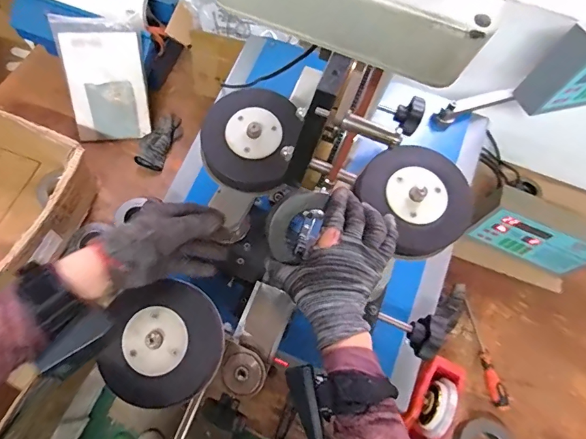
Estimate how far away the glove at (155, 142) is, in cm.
99.9
